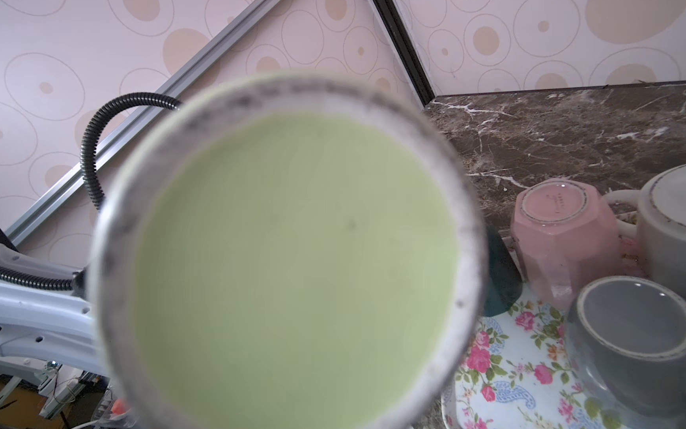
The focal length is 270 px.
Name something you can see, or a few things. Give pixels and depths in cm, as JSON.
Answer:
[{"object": "floral tray", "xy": [511, 386], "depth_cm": 27.2}]

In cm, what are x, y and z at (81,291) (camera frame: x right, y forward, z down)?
(-24.1, 23.9, 6.6)

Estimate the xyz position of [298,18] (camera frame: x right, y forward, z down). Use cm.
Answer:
(-10.4, 59.9, -42.6)

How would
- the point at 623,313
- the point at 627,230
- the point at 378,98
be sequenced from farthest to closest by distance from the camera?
the point at 627,230 → the point at 623,313 → the point at 378,98

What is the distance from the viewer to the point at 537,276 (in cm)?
27.1

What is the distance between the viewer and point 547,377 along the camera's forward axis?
10.24 inches

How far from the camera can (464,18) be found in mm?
556

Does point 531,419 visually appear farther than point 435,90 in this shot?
No

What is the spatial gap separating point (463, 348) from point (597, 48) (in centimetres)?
61.2

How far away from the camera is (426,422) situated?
0.30 meters

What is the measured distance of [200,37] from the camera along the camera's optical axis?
52.9 centimetres

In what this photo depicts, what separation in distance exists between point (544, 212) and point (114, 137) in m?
0.69

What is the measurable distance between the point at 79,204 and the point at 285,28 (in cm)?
55.9

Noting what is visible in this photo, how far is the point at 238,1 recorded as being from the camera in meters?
0.54

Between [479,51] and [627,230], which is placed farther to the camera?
[479,51]

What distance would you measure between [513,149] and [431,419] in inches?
15.93

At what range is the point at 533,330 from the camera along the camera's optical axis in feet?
0.94

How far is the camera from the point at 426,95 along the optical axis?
2.551ft
